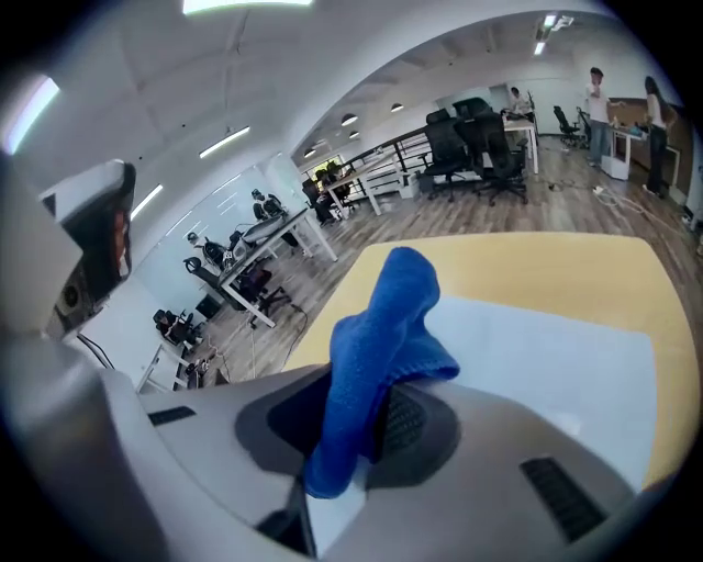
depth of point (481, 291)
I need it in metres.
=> 0.184 metres
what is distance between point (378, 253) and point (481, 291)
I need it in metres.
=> 0.225 metres
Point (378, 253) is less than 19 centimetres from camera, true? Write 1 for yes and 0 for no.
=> 0
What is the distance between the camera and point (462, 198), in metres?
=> 1.761 metres
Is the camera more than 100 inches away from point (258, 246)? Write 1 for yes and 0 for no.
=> 0
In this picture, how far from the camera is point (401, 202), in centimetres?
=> 254.0 centimetres
